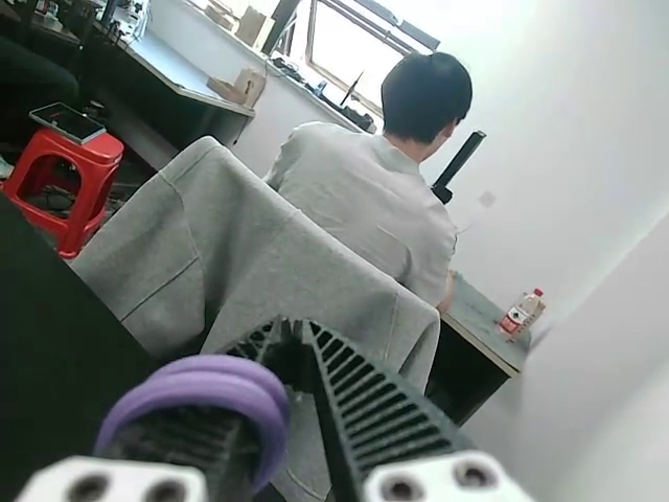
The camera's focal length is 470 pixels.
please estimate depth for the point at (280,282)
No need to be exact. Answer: ~0.7 m
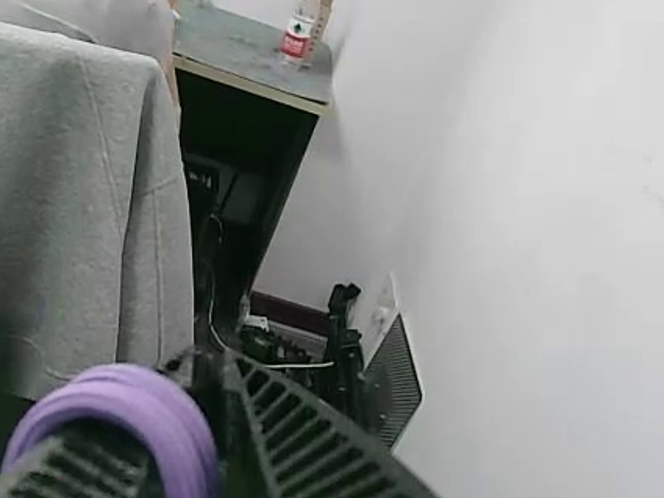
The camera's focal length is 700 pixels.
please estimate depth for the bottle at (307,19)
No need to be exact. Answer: ~1.8 m
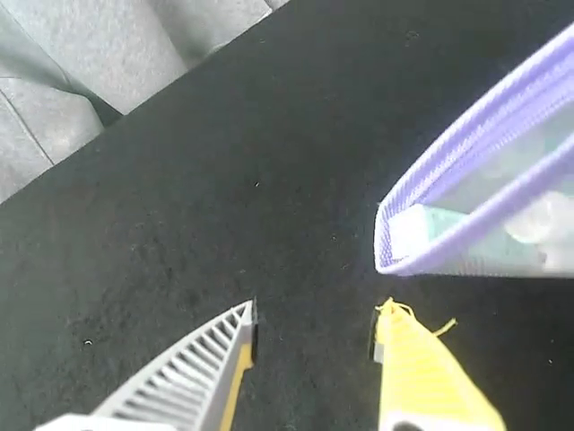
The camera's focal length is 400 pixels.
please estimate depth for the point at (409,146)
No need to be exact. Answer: ~0.3 m
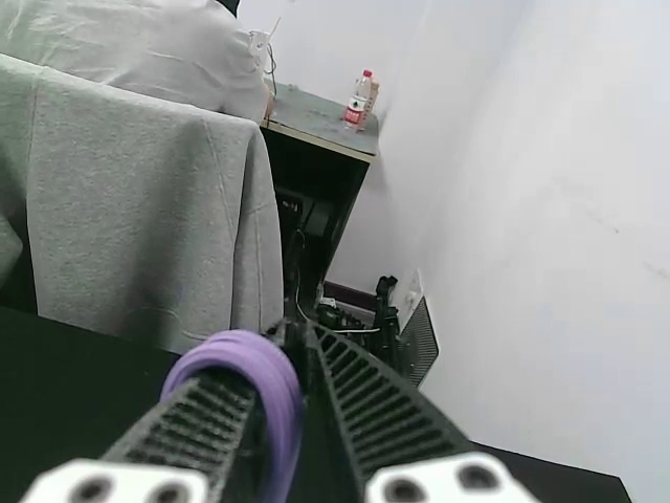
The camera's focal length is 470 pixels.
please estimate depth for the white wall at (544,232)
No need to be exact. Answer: ~1.0 m
